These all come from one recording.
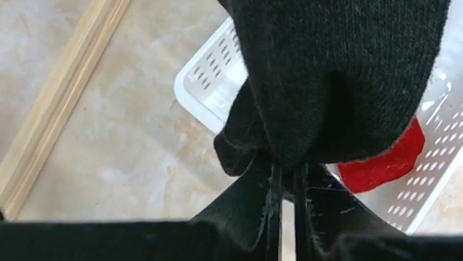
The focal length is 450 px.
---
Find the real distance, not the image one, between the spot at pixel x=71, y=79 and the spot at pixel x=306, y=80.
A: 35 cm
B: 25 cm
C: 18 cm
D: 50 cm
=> A
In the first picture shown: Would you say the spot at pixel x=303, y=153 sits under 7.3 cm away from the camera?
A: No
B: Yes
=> A
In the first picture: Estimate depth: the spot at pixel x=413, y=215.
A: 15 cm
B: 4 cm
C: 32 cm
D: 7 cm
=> C
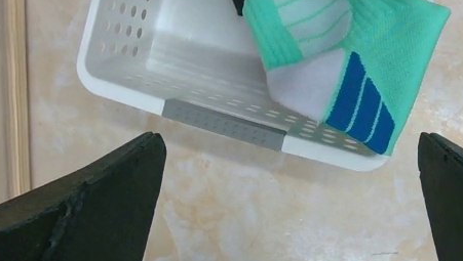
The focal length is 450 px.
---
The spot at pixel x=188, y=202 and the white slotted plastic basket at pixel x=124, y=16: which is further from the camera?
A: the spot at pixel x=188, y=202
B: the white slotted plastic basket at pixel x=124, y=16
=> A
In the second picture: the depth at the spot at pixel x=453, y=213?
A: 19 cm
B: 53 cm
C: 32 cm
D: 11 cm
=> D
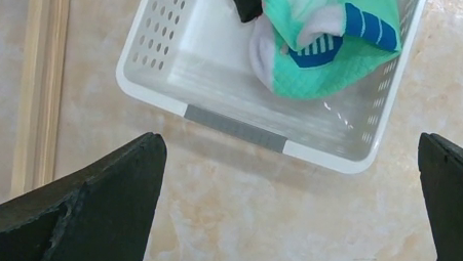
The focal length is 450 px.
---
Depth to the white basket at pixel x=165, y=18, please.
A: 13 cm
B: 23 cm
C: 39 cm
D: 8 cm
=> C
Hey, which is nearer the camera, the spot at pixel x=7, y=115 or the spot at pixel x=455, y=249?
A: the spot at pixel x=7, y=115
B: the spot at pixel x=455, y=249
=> B
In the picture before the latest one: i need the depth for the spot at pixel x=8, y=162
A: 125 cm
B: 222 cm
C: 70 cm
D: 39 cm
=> D
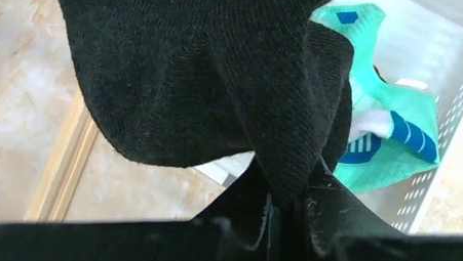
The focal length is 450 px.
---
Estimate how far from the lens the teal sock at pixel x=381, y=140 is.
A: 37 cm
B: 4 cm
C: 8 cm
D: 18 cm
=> A
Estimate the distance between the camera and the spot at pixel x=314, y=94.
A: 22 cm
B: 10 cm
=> B
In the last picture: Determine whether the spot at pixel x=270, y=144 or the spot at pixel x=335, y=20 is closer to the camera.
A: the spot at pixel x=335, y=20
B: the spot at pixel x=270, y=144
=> B
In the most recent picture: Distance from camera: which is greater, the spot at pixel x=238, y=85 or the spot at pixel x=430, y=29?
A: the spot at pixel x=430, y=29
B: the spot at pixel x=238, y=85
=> A
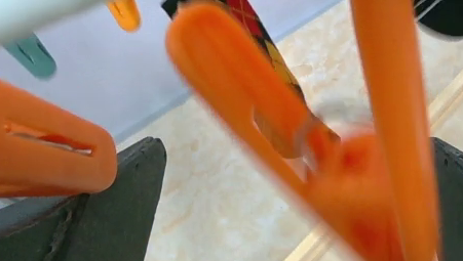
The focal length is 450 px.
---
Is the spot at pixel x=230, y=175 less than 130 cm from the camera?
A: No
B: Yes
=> B
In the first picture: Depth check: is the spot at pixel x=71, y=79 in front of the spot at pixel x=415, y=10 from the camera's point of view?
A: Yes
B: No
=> B
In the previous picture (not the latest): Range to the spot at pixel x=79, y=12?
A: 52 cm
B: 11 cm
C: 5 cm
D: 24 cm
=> B
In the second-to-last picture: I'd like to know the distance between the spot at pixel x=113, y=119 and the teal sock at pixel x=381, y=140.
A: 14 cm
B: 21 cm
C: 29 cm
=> C
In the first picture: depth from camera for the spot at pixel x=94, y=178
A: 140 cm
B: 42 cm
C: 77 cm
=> B
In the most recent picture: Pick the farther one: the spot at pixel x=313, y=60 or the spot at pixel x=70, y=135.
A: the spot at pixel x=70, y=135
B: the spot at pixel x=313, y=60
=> B
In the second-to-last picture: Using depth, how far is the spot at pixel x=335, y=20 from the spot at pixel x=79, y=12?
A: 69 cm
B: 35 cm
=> B
